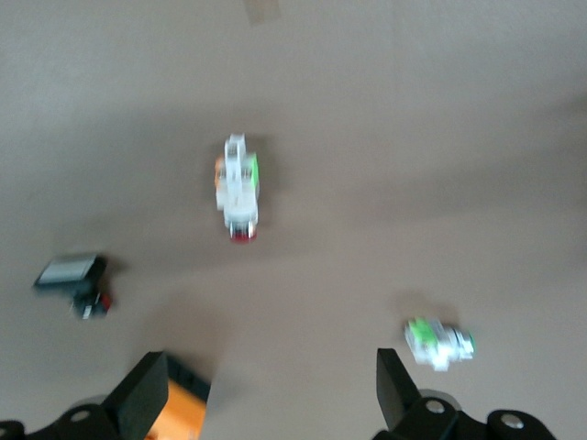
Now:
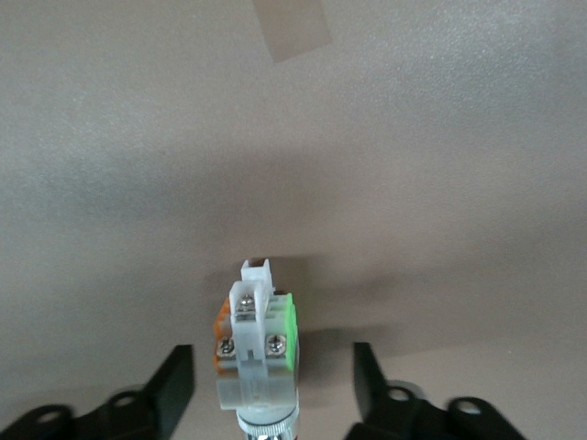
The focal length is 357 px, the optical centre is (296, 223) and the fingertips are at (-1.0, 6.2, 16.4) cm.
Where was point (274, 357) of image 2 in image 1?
[246, 181]
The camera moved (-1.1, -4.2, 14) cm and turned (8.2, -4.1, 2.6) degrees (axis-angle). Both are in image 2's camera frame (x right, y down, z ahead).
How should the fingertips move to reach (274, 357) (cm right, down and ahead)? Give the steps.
In image 1: (246, 181)
Lens distortion: small
With the camera's turn undone = (246, 181) rotated by (-8.2, 4.1, -2.6) degrees = (271, 234)
Parallax in y = 234 - 357 = -123 px
Pixels from centre = 234 - 223 = 11 px
Depth = (focal length · move down - pixels from centre · move ahead) / parallax = (357 · (-4.2) - 11 · 14) / (-123) = (-1499.4 - 154) / (-123) = -1653.4 / (-123) = 13.4 cm
Right of the camera = (x - centre x) · depth / focal length = (274 - 296) · 13.4 / 357 = -0.8 cm
Down from the camera = (y - centre y) · depth / focal length = (357 - 223) · 13.4 / 357 = 5.0 cm
Offset = (right, down, depth) - fingertips = (-0.8, 5.0, 13.4) - (-1.0, 6.2, 16.4) = (0.2, -1.2, -3.0) cm
Would the fingertips close on that exact spot? maybe
